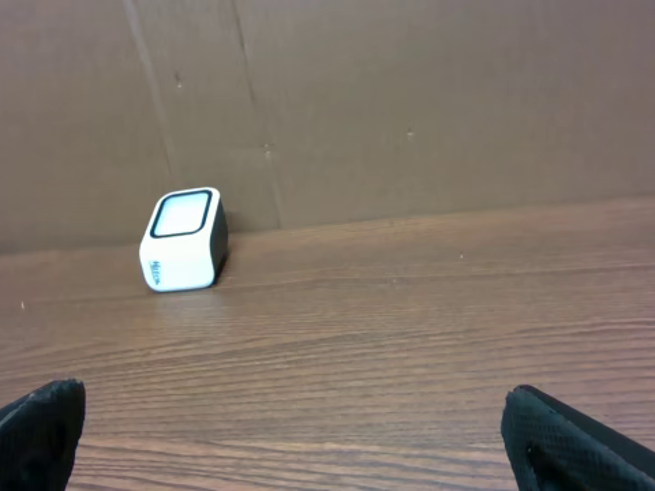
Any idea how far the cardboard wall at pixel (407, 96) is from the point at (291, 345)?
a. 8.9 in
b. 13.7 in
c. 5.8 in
b
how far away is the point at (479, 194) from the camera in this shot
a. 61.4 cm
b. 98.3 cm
a
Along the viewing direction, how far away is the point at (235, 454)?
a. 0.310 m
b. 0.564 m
a
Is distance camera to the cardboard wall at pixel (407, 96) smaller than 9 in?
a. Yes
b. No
b
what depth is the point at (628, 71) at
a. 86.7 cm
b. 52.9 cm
b
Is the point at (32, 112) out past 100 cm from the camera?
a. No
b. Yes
a
